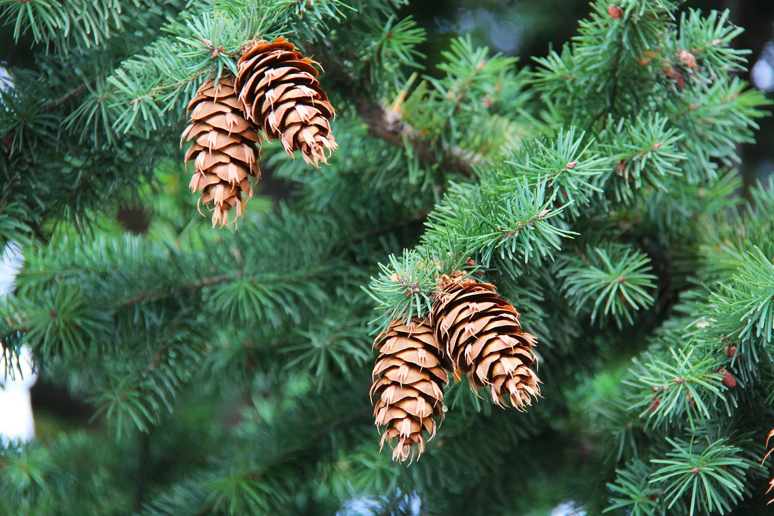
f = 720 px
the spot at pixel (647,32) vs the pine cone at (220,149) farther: spot at pixel (647,32)
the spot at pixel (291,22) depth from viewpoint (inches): 13.4
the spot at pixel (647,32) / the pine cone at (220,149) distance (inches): 9.2
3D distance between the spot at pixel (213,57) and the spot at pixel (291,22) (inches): 1.8
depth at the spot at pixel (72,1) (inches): 13.4
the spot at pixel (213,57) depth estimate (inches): 12.5
